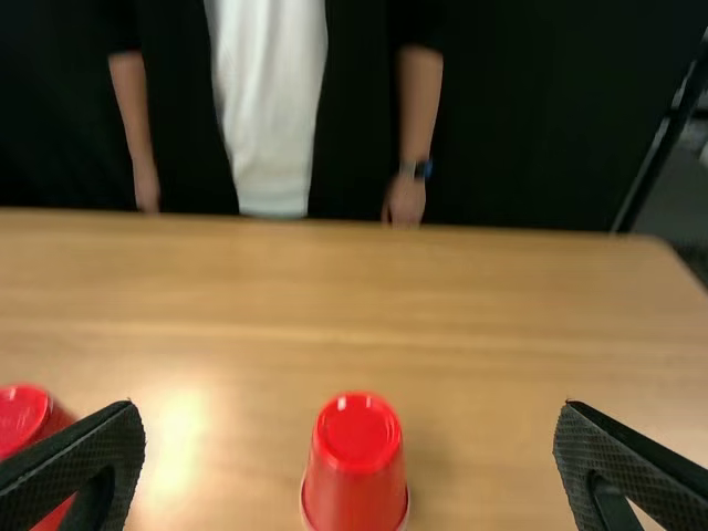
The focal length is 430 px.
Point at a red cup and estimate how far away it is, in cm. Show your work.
Location: (355, 491)
Endpoints: (309, 461), (403, 461)
Size in the image = 403 - 309 = 94 px
Actual size: about 6.7 cm
Distance = focal length * actual size / size in the image = 430 * 6.7 / 94 = 30.6 cm
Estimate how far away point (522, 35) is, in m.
0.71
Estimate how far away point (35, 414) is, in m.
0.31
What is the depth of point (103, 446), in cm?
8.0
